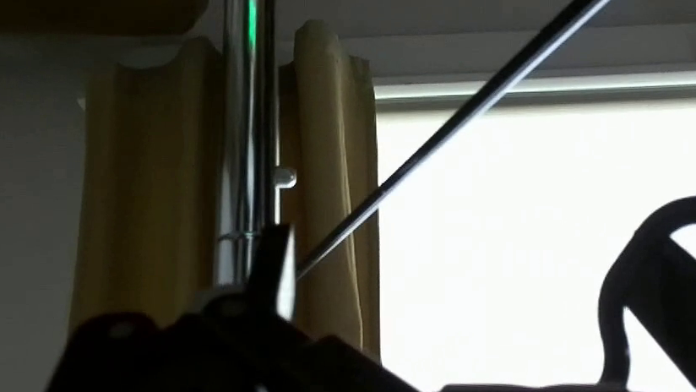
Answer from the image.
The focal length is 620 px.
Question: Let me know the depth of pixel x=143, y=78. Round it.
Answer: 135 centimetres

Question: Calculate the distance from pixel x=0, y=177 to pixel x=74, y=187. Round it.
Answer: 17 centimetres

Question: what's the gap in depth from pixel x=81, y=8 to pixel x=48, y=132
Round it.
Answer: 21 centimetres

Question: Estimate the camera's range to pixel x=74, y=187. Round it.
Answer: 134 centimetres

